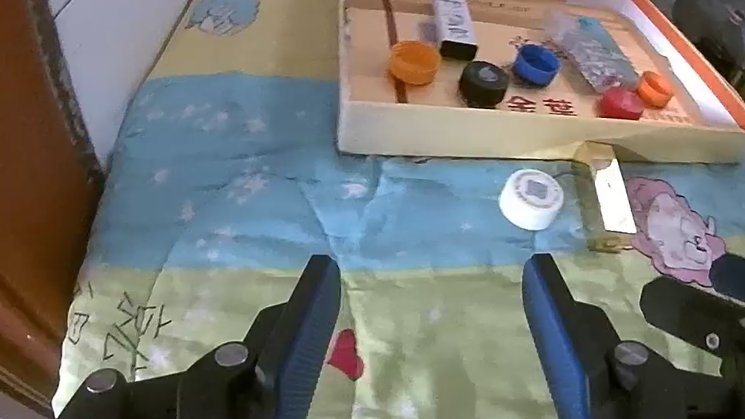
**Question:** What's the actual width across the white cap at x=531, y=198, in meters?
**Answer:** About 0.029 m

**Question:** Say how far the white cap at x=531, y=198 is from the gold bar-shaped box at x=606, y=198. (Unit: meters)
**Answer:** About 0.039 m

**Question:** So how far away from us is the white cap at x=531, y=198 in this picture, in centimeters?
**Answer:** About 21.0 cm

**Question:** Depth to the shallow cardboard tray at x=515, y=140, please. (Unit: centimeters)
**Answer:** About 23.2 cm

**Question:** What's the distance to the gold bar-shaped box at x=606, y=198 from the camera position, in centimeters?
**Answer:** About 21.4 cm

